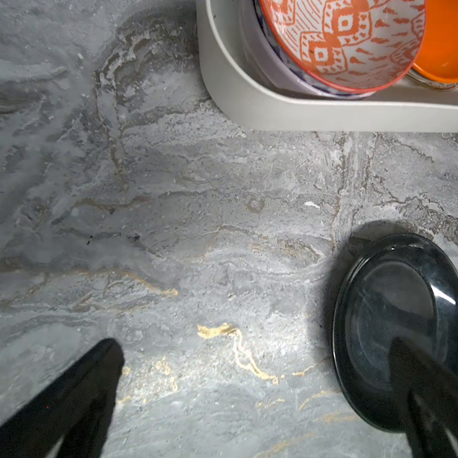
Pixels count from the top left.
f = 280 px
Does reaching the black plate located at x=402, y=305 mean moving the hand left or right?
I'm going with right.
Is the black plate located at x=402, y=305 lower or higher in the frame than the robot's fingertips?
The black plate located at x=402, y=305 is higher in the frame.
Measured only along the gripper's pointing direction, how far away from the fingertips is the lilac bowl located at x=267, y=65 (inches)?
I'd say 4.9 in.
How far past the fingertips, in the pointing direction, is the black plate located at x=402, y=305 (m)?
The black plate located at x=402, y=305 is 0.123 m ahead.
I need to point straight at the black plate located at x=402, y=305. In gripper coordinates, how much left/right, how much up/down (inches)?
Move the gripper 5.3 in right and 4.5 in down.
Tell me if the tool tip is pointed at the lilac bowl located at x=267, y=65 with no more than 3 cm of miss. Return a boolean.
False
